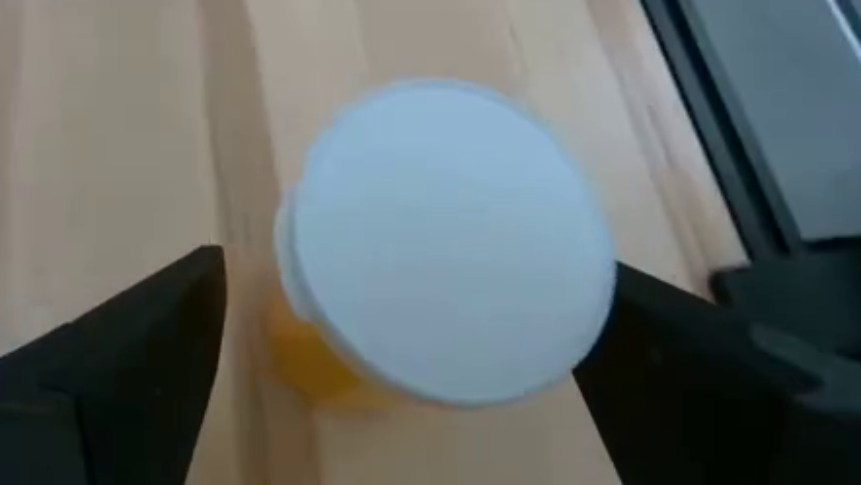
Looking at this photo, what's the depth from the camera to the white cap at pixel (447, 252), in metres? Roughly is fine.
The depth is 0.07 m.
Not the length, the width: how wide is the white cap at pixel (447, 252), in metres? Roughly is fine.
It's about 0.04 m across.
